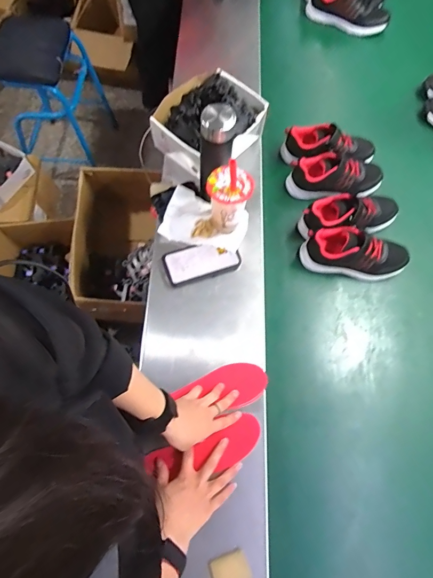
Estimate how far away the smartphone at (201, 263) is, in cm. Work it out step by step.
Edges: (165, 272), (237, 251)
Real span parallel to the image plane: about 16.3 cm
Apparent span = sqrt((237 - 165)^2 + (272 - 251)^2) = 75 px
Focal length: about 350 px
Distance from the camera = focal length * real span / apparent span = 350 * 16.3 / 75 = 76.1 cm
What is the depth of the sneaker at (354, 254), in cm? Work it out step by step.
Edges: (301, 244), (408, 262)
Real span parallel to the image plane: about 23.6 cm
Apparent span = sqrt((408 - 301)^2 + (262 - 244)^2) = 109 px
Distance from the camera = focal length * real span / apparent span = 350 * 23.6 / 109 = 75.8 cm
